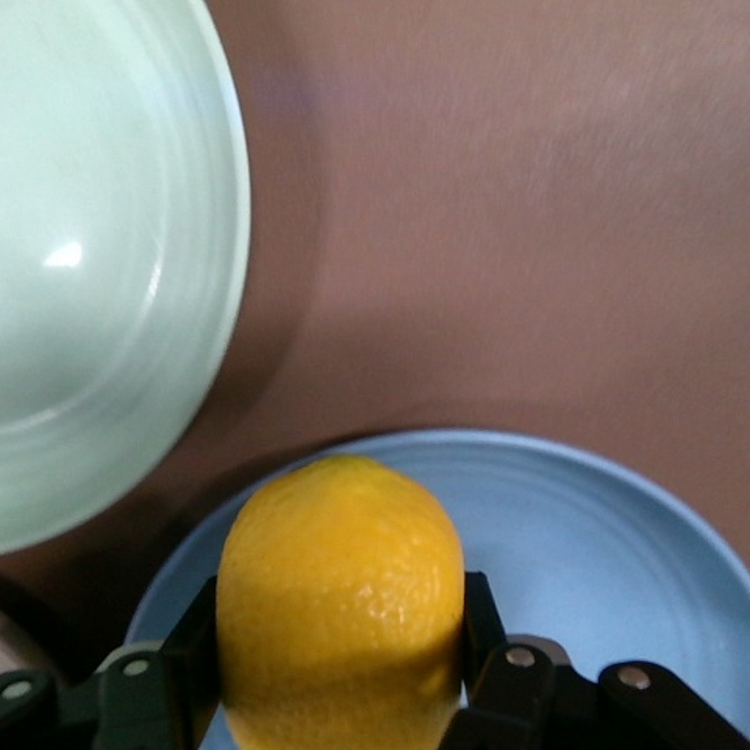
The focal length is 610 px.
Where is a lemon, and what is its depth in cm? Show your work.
Location: (341, 594)
Edge pixels: (216, 602), (463, 602)
Span in pixels = 463 - 216 = 247 px
Physical span ≈ 5.4 cm
Distance from the camera = focal length · physical span / span in pixels = 610 · 5.4 / 247 = 13.3 cm
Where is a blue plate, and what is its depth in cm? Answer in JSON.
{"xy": [632, 547], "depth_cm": 16.7}
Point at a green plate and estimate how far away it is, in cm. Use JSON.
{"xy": [41, 266], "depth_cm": 15.8}
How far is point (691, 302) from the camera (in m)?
0.169
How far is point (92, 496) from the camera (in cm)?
15.9
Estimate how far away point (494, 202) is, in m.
0.164
